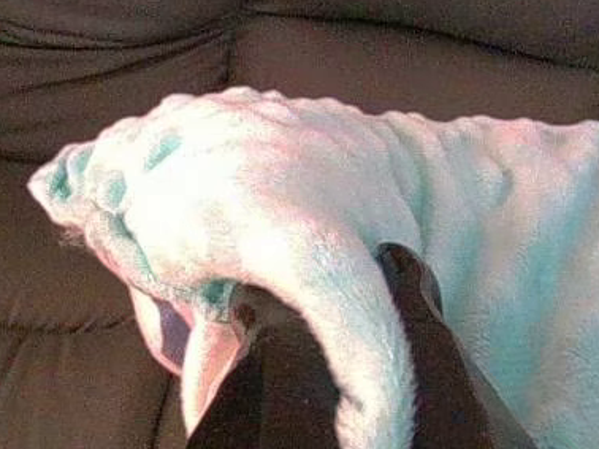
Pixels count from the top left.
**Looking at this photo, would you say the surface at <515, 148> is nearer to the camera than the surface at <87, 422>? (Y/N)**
Y

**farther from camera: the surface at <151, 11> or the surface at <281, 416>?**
The surface at <151, 11>

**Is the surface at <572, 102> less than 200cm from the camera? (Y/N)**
Y

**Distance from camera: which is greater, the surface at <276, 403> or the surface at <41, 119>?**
The surface at <41, 119>

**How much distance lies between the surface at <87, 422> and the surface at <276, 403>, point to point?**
Approx. 50.7cm

